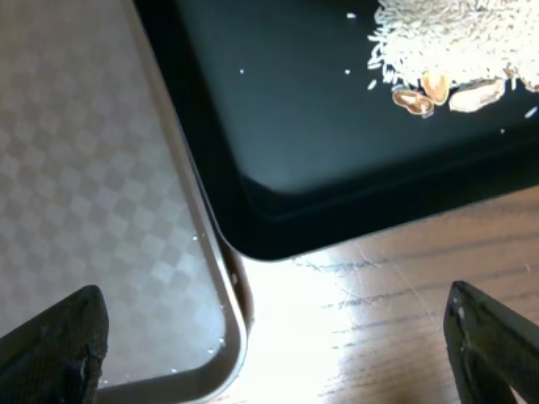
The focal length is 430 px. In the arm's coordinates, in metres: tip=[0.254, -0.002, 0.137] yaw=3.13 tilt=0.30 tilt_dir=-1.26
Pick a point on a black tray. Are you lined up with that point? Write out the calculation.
Black tray: at (325, 168)
Where the gripper would land: (294, 190)
Error right in the image ≈ 0.018 m
Error up in the image ≈ 0.013 m
Image right, in the arm's axes = (cos(yaw), sin(yaw)) = (cos(3.13), sin(3.13)) = (-1.000, 0.012)
Image up, in the arm's axes = (-sin(yaw), cos(yaw)) = (-0.012, -1.000)
Move = error right × image right + error up × image up = 0.018 × (-1.000, 0.012) + 0.013 × (-0.012, -1.000) = (-0.018, -0.013) m
Goal = tip + move = (0.254, -0.002) + (-0.018, -0.013) = (0.236, -0.015) m
Distance to move = √((-0.018)² + (-0.013)²) = 0.022 m
Lined up (within 0.02 m)? 0.022 ≥ 0.02, so no
